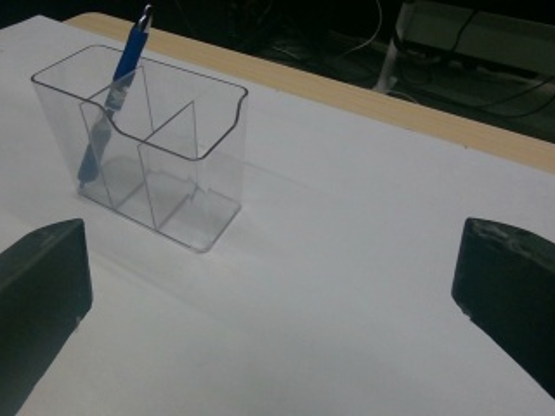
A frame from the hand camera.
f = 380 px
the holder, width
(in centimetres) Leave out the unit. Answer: 13.4
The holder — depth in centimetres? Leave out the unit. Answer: 21.1
